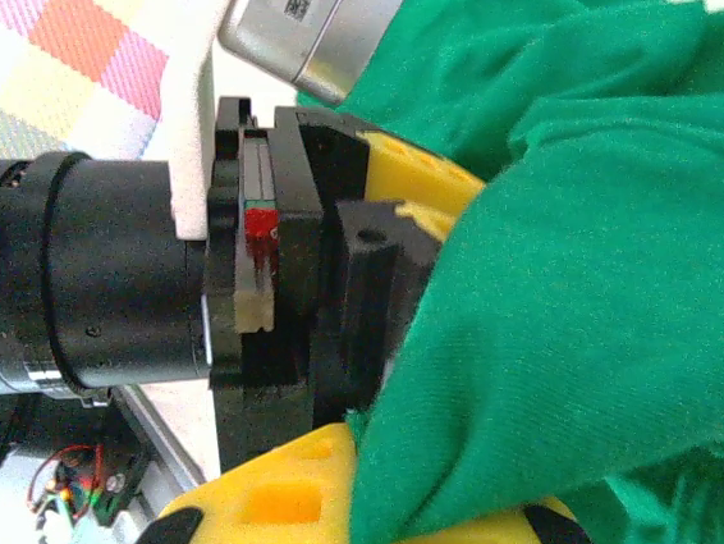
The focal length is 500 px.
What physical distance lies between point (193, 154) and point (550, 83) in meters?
0.136

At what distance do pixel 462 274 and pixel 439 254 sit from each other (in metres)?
0.010

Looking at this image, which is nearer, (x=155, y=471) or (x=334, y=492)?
(x=334, y=492)

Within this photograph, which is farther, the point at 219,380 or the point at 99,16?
the point at 99,16

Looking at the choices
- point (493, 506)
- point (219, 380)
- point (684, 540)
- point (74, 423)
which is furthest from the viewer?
point (74, 423)

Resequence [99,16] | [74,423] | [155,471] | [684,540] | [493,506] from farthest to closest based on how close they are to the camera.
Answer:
[99,16]
[74,423]
[155,471]
[684,540]
[493,506]

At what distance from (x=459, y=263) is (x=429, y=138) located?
0.146 m

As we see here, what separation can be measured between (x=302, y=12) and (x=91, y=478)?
0.430 metres

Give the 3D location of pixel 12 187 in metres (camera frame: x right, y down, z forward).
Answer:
(-0.077, -0.019, 0.108)

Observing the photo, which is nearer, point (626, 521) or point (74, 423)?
point (626, 521)

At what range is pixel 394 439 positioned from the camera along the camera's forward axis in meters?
0.064

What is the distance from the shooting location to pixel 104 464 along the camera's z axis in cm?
39.8

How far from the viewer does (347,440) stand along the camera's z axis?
0.273ft

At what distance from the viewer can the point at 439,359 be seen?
0.068m

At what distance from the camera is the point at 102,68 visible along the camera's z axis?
2.089ft

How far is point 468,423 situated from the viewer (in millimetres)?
64

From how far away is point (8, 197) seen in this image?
0.106m

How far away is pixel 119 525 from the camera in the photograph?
1.210ft

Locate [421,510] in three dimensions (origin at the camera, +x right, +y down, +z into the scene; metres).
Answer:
(0.007, 0.029, 0.062)

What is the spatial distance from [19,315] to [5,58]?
24.99 inches

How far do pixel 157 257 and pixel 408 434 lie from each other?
0.069 meters

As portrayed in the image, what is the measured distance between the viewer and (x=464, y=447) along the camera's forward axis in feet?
0.205

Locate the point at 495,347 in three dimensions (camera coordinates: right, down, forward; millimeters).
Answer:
(18, 10, 66)
